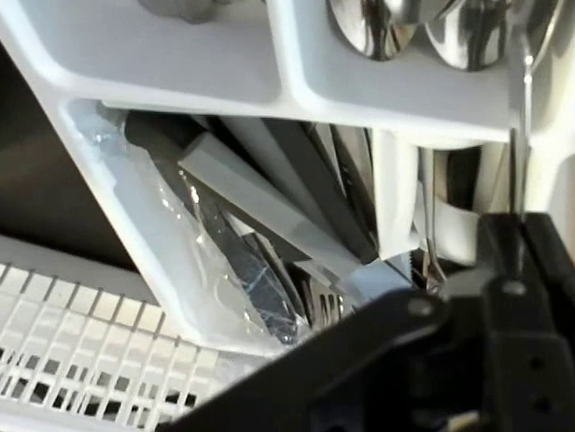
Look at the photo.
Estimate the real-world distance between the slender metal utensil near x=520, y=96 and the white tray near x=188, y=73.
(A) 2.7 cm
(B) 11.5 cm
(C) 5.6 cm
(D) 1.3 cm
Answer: (B) 11.5 cm
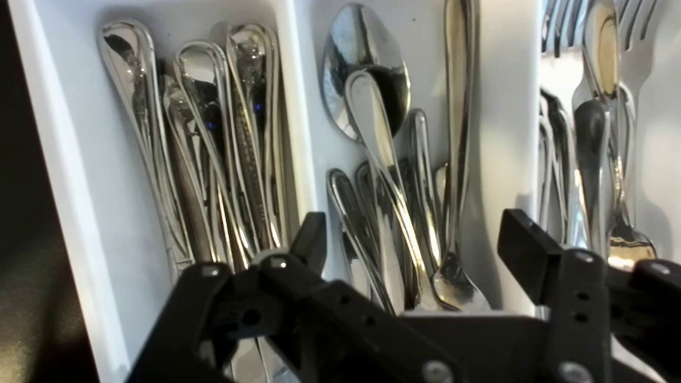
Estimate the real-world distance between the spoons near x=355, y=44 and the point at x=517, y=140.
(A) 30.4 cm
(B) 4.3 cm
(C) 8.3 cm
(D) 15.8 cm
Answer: (C) 8.3 cm
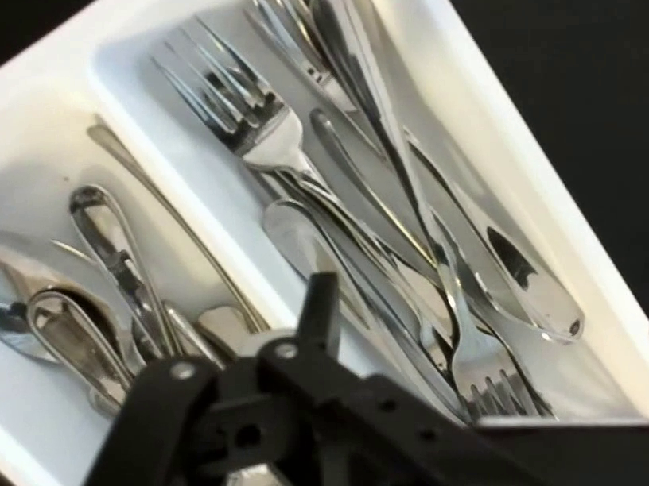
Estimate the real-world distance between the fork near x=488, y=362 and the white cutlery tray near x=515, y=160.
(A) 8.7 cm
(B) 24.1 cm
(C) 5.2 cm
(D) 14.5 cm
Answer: (A) 8.7 cm
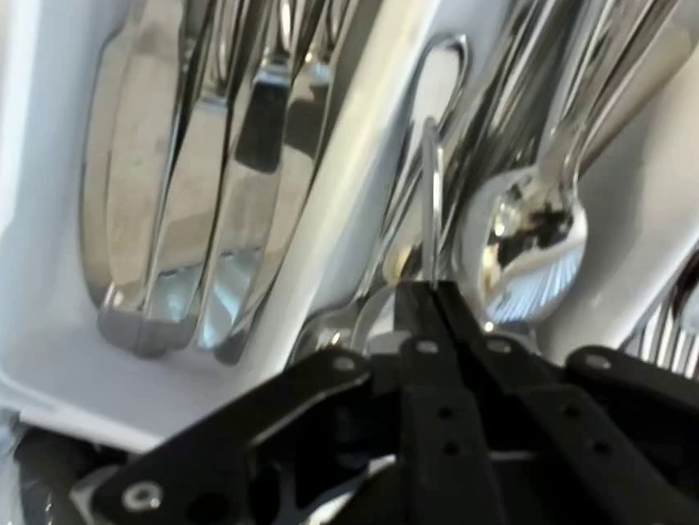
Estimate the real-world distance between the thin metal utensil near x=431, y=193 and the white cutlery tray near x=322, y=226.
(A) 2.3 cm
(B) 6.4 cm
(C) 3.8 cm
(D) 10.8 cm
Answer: (C) 3.8 cm
